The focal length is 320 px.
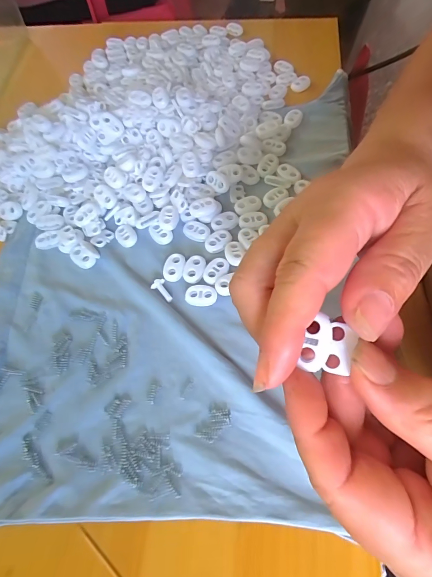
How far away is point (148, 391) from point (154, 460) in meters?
0.039

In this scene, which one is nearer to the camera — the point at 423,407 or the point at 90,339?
the point at 423,407

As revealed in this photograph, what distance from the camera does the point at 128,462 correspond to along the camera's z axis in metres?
0.184

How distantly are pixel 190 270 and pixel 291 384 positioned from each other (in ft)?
0.455

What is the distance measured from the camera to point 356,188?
11.8 cm

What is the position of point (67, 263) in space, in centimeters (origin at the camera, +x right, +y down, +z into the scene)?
(-11.6, -1.9, 25.2)

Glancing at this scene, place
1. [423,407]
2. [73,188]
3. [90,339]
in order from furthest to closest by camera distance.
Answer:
[73,188] → [90,339] → [423,407]

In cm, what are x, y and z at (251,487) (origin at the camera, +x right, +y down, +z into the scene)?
(1.9, 10.7, 17.3)

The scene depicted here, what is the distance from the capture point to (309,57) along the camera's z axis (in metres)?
0.588

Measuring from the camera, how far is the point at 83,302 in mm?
232

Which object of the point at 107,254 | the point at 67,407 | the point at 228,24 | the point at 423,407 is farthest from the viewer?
the point at 228,24

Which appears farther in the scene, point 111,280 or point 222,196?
point 222,196

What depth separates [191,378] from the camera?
204 millimetres

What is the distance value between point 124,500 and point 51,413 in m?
0.069

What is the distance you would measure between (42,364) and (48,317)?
34 mm

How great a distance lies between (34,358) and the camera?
218mm

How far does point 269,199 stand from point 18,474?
248mm

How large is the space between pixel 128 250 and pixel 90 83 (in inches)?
8.92

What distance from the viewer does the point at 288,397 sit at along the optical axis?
112 millimetres

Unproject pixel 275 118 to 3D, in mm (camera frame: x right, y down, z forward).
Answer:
(56, -159, 303)

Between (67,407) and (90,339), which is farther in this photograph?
(90,339)

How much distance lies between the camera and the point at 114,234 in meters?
0.260

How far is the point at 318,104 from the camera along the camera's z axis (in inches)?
12.32
